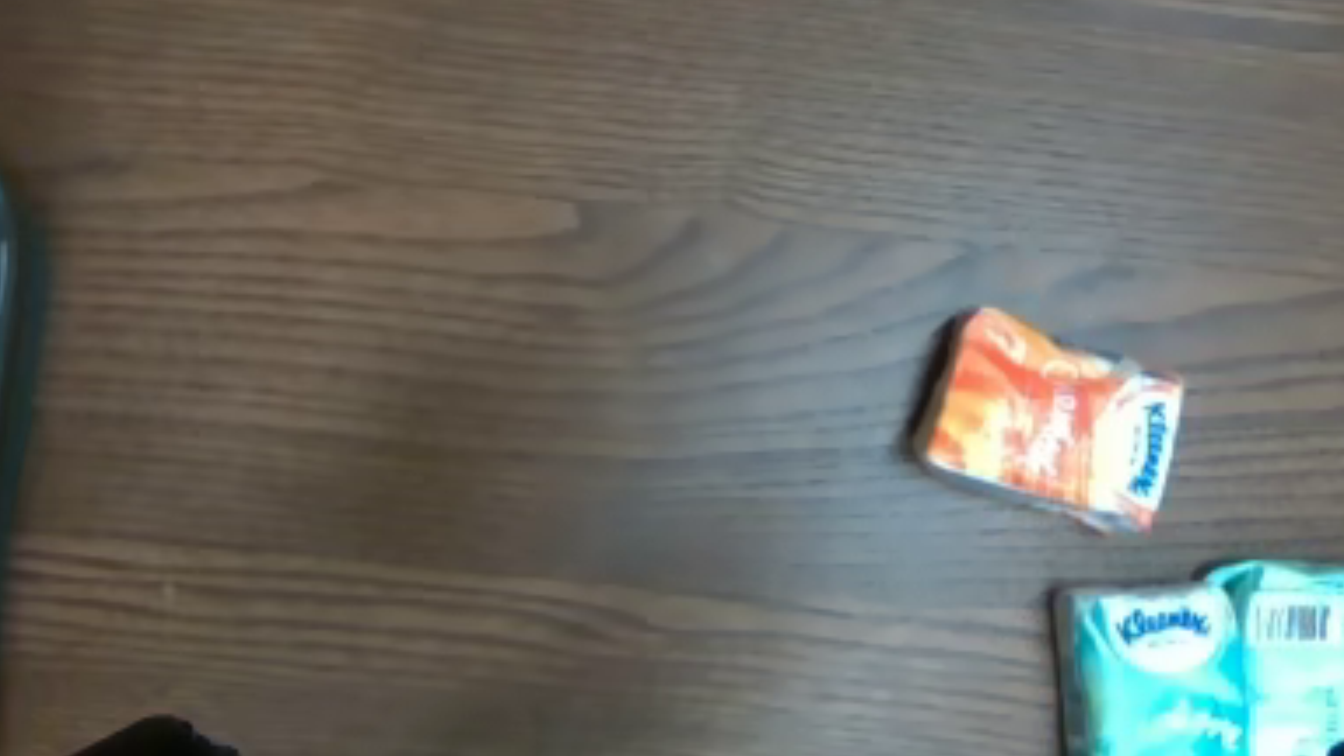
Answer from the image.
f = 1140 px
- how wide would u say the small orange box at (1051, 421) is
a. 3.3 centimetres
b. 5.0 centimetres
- b.
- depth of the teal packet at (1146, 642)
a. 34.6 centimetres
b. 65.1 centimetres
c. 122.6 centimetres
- a.
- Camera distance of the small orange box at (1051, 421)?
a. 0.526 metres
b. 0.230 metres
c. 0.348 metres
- c.
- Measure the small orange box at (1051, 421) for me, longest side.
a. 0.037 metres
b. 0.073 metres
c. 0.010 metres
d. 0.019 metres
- b.
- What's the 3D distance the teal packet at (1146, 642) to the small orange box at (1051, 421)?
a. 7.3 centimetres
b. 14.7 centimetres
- a.
